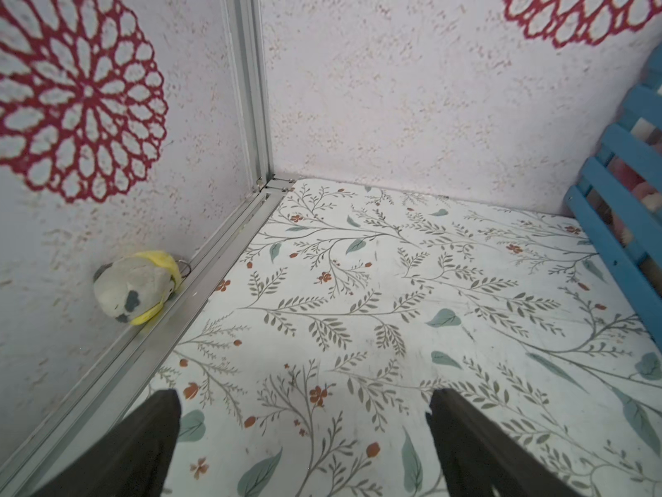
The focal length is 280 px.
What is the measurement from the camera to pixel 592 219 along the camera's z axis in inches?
13.65

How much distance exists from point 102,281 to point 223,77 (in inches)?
11.14

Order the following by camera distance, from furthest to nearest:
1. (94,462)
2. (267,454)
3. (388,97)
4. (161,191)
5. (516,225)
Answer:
(388,97), (516,225), (161,191), (267,454), (94,462)

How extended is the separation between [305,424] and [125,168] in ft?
0.892

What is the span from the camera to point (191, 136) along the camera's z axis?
334 mm

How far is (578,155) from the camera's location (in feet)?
1.204

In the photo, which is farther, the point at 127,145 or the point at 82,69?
the point at 127,145

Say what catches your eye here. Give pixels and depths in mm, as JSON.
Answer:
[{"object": "small plush", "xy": [135, 287], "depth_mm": 244}]

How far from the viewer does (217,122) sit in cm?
37.5

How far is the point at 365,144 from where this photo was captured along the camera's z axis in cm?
42.8

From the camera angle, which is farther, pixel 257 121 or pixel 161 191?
pixel 257 121

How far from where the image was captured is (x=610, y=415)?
0.671 ft

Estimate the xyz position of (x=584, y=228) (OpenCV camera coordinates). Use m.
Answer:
(0.299, -0.022, 0.351)

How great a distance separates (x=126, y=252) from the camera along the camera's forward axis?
10.95 inches

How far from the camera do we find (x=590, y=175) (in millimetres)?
354

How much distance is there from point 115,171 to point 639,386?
18.13 inches

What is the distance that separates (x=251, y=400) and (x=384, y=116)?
0.367 m

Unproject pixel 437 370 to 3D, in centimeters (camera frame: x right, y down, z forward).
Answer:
(8.0, 8.8, 22.0)
